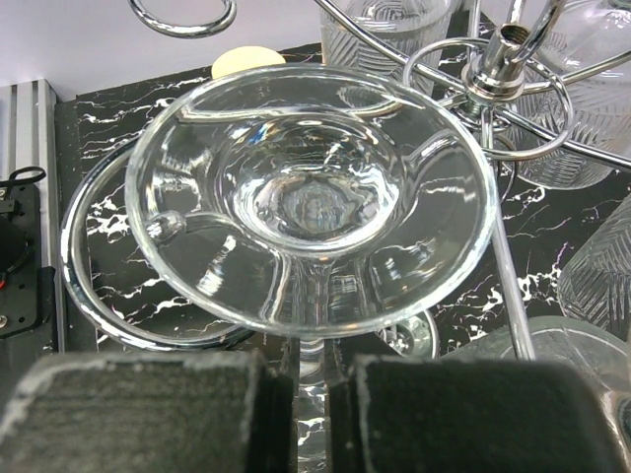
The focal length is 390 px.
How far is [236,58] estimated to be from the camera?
560mm

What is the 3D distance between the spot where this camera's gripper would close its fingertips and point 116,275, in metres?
0.37

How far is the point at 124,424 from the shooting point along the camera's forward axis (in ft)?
0.10

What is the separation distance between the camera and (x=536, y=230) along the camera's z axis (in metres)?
0.47

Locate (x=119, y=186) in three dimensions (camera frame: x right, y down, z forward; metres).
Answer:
(-0.260, -0.070, 0.499)

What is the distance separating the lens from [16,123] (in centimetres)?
54.9

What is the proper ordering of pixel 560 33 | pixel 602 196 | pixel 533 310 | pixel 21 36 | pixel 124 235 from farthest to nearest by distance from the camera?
pixel 21 36, pixel 602 196, pixel 124 235, pixel 533 310, pixel 560 33

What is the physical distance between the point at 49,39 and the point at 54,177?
8.38 inches

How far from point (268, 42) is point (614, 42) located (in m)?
0.58

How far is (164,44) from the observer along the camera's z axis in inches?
23.88

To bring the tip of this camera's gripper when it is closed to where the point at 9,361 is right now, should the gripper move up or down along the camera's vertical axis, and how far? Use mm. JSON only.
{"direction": "down", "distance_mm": 104}

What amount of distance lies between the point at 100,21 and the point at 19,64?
140mm

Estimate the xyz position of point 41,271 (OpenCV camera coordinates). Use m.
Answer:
(-0.316, 0.035, 0.434)

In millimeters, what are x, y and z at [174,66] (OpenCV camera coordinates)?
(-235, -281, 618)

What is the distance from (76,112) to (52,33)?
0.11m

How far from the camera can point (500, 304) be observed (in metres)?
0.43

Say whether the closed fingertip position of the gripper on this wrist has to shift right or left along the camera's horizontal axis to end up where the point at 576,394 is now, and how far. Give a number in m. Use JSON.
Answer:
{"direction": "right", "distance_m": 0.023}

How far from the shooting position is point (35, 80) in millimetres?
592

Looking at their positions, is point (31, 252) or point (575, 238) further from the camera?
point (575, 238)

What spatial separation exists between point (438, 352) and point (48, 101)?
651mm

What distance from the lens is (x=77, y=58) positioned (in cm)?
58.3

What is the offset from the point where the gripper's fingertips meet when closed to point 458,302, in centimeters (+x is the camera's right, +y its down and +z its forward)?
(15.7, 4.9, 28.0)

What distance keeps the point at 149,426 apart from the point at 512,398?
0.098ft

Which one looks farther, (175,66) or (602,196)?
(175,66)

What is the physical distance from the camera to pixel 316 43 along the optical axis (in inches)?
25.37

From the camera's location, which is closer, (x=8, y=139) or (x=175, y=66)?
(x=8, y=139)

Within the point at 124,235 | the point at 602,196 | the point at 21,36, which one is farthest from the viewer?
the point at 21,36
